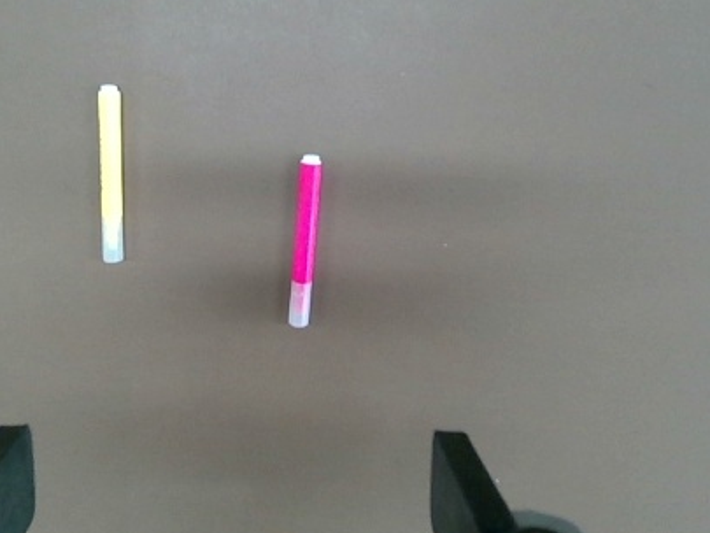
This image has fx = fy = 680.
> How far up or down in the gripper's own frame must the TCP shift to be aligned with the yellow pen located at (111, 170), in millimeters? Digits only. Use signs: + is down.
-39
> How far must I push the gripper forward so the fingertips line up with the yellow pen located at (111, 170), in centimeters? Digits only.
35.0
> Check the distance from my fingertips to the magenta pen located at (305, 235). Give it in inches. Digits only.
13.7
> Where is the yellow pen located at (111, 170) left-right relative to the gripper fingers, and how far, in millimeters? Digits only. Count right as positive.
-114
